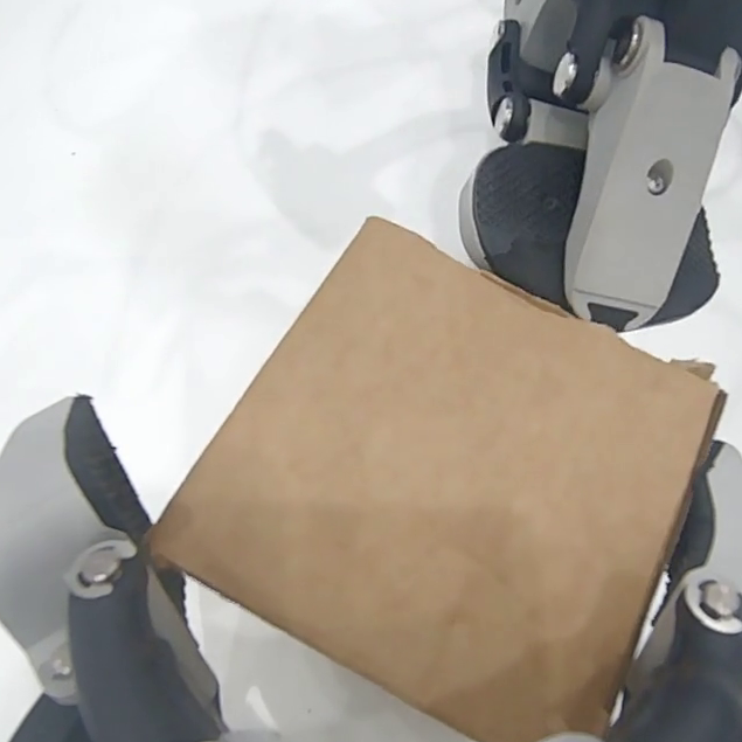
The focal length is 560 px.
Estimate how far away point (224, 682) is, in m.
0.157
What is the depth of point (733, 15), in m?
0.096
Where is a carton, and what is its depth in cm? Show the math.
Pixel: (450, 490)
Endpoints: (251, 384), (655, 586)
Span in the image = √((655 - 251)² + (586 - 384)²) = 452 px
Actual span ≈ 8.3 cm
Distance from the camera = focal length × actual span / span in the image = 560 × 8.3 / 452 = 10.3 cm
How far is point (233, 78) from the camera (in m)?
0.248
